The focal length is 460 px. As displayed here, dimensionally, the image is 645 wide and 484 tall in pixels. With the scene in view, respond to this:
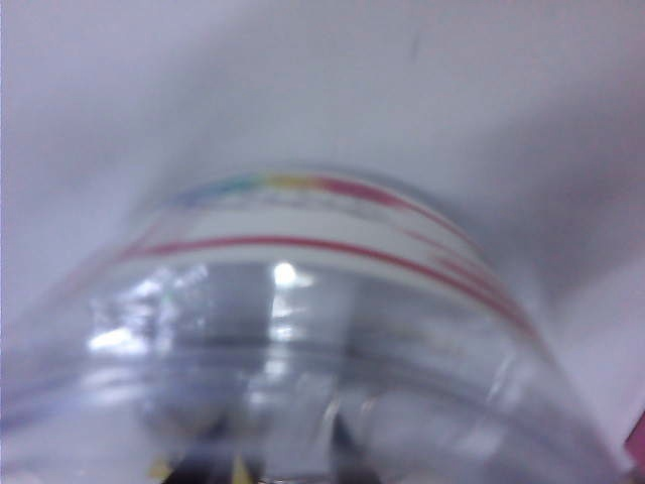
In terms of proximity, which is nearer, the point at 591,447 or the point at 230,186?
the point at 230,186

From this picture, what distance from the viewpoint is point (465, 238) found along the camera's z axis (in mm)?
100

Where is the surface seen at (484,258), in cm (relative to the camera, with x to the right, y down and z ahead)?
(3.5, 0.4, 10.2)

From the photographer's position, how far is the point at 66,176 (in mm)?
96

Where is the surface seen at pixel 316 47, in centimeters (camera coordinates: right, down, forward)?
(-0.2, -3.6, 8.6)

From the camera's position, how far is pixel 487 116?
9.0cm

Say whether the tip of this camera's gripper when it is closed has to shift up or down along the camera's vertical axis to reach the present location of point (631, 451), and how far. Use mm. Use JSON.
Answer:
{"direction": "down", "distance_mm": 20}

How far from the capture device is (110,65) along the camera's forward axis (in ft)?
0.287

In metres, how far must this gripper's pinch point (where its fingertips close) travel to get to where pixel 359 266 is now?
0.035

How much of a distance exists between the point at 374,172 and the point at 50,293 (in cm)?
8.0

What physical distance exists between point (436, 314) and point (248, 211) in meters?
0.048

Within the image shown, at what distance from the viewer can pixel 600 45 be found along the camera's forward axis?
85 mm

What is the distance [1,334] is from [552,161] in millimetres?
133

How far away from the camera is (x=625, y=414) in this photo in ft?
0.393

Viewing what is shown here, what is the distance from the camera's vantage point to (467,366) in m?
0.108

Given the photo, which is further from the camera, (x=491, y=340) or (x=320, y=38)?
(x=491, y=340)

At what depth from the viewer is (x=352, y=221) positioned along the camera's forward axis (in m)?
0.098

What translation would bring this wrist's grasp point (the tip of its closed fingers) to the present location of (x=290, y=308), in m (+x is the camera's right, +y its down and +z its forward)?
(0.000, -0.022, 0.007)

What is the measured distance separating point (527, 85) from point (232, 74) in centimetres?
5.6

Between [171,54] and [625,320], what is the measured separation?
11.5 centimetres

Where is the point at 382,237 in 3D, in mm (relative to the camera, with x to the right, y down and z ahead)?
(12, -1, 98)

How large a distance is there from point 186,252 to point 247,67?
4.1 cm

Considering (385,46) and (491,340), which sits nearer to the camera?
(385,46)

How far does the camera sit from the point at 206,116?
9.1 cm

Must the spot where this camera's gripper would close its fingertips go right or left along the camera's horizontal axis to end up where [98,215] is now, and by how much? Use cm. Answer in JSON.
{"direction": "left", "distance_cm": 4.1}
